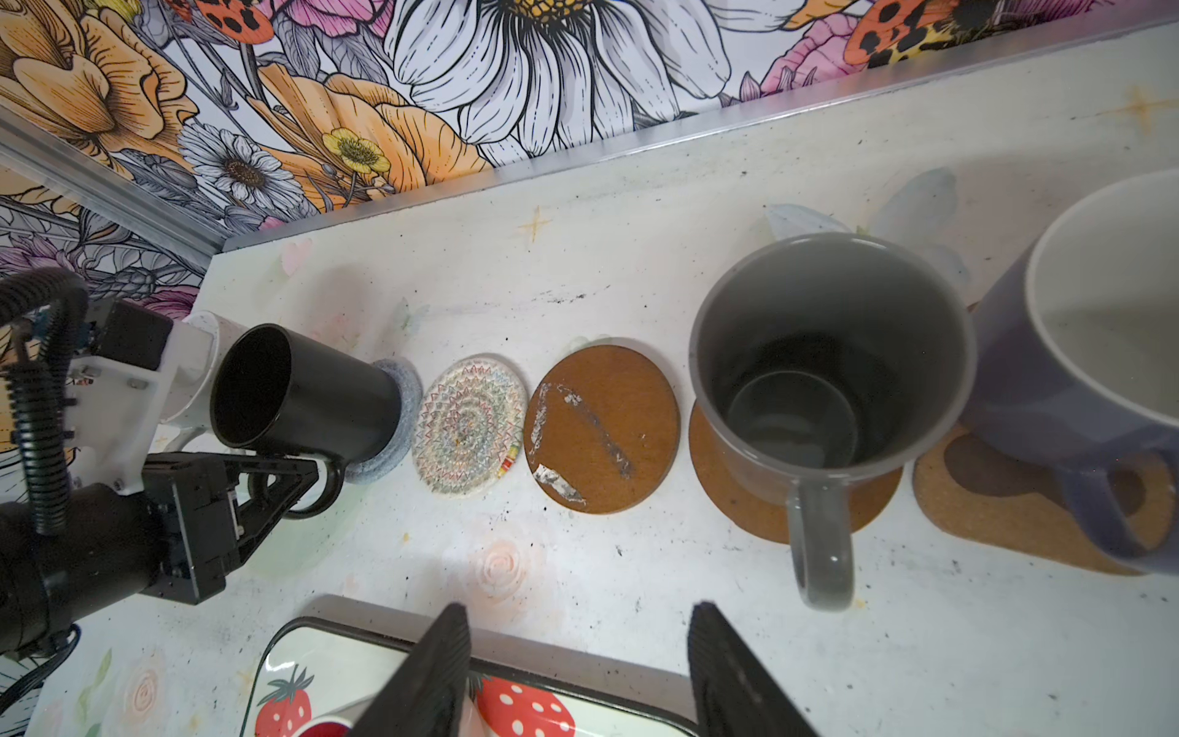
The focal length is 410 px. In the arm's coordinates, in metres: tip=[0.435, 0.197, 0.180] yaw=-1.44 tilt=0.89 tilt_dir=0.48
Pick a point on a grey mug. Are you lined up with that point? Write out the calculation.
Grey mug: at (824, 397)
Where the gripper would land, going straight down: (684, 580)
Error right in the image: about 0.087 m
Error up in the image: about 0.087 m
Image right, in the arm's axes = (cos(yaw), sin(yaw)) = (cos(-1.44), sin(-1.44)) = (0.130, -0.991)
Image up, in the arm's axes = (-sin(yaw), cos(yaw)) = (0.991, 0.130)
Move = error right * image right + error up * image up = 0.087 * (0.130, -0.991) + 0.087 * (0.991, 0.130) = (0.098, -0.075) m
Target = tip + move = (0.435, 0.197) + (0.098, -0.075) = (0.533, 0.122) m
Distance to move = sqrt(0.098^2 + (-0.075)^2) = 0.123 m
Lined up (within 0.02 m)? 0.123 >= 0.02, so no
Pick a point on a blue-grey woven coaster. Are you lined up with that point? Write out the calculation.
Blue-grey woven coaster: at (370, 469)
Where the gripper would land, going straight down: (684, 580)
Error right in the image: about -0.253 m
Error up in the image: about 0.078 m
Image right, in the arm's axes = (cos(yaw), sin(yaw)) = (cos(-1.44), sin(-1.44)) = (0.130, -0.991)
Image up, in the arm's axes = (-sin(yaw), cos(yaw)) = (0.991, 0.130)
Move = error right * image right + error up * image up = -0.253 * (0.130, -0.991) + 0.078 * (0.991, 0.130) = (0.044, 0.261) m
Target = tip + move = (0.435, 0.197) + (0.044, 0.261) = (0.479, 0.458) m
Distance to move = sqrt(0.044^2 + 0.261^2) = 0.265 m
Lined up (within 0.02 m)? 0.265 >= 0.02, so no
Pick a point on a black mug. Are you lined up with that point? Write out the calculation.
Black mug: at (300, 400)
Where the gripper would land, going straight down: (684, 580)
Error right in the image: about -0.227 m
Error up in the image: about 0.105 m
Image right, in the arm's axes = (cos(yaw), sin(yaw)) = (cos(-1.44), sin(-1.44)) = (0.130, -0.991)
Image up, in the arm's axes = (-sin(yaw), cos(yaw)) = (0.991, 0.130)
Move = error right * image right + error up * image up = -0.227 * (0.130, -0.991) + 0.105 * (0.991, 0.130) = (0.075, 0.239) m
Target = tip + move = (0.435, 0.197) + (0.075, 0.239) = (0.510, 0.436) m
Distance to move = sqrt(0.075^2 + 0.239^2) = 0.250 m
Lined up (within 0.02 m)? 0.250 >= 0.02, so no
